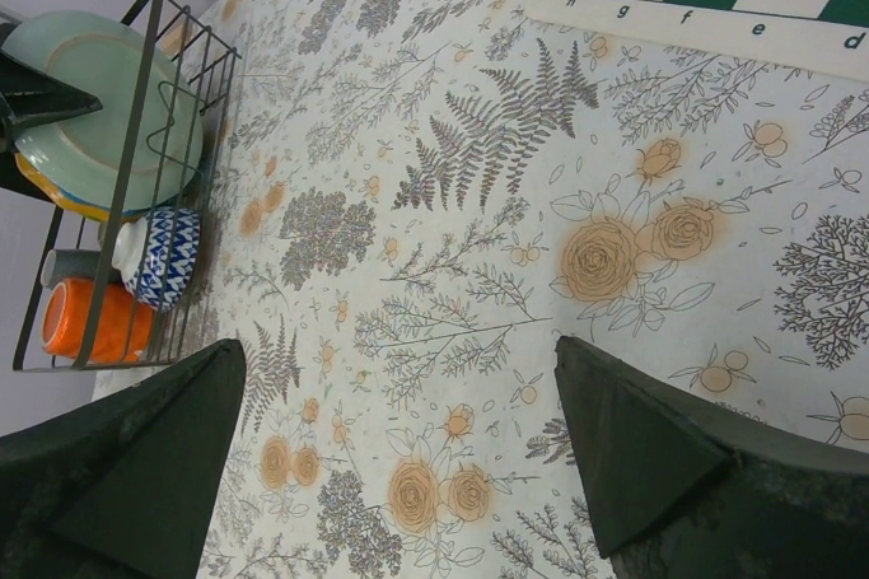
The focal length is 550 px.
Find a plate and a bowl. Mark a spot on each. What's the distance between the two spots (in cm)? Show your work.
Plate: pixel (73, 43), depth ≈ 51.9 cm
Bowl: pixel (155, 283), depth ≈ 54.1 cm
Gap in the image plane ≈ 23.9 cm
Depth gap = 54.1 - 51.9 = 2.2 cm
Straight-line distance = √(gap in the image plane² + depth gap²) = √(23.9² + 2.2²) = 24.0 cm
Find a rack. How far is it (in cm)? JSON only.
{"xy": [166, 334], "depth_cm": 62.0}
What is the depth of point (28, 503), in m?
0.06
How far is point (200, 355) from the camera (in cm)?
12.6
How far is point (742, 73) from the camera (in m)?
0.24
